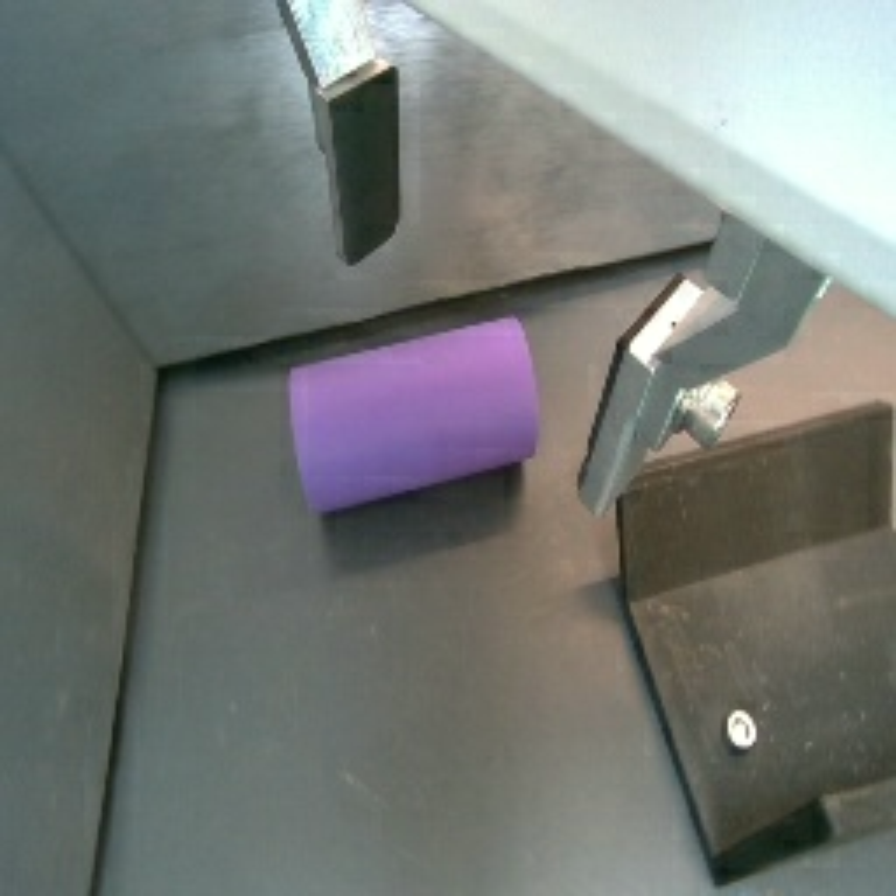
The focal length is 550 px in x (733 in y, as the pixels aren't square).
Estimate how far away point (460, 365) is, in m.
0.226
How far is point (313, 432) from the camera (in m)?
0.218
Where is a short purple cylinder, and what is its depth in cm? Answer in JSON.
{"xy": [425, 411], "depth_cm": 22.3}
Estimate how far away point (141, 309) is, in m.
0.286
